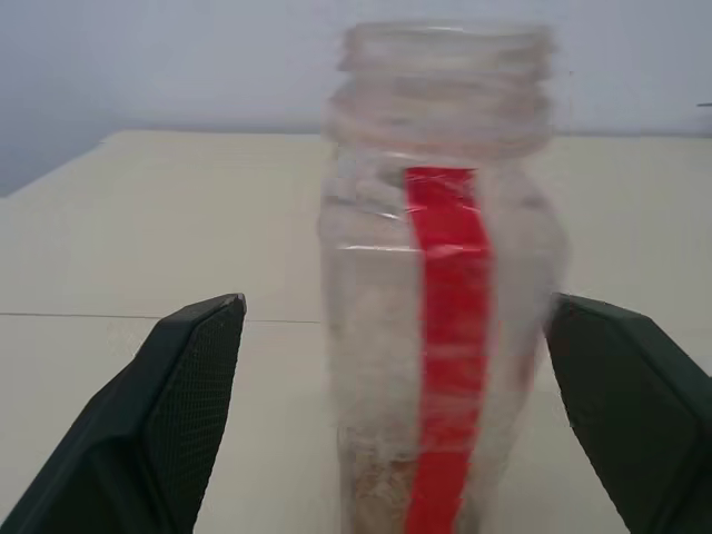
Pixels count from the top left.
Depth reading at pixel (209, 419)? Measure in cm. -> 7.6
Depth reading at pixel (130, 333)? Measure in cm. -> 25.1
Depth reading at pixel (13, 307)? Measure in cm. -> 27.3
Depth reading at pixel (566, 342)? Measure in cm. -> 8.8
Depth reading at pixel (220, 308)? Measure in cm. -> 8.7
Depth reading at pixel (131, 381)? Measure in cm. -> 6.2
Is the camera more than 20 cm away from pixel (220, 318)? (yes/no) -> no
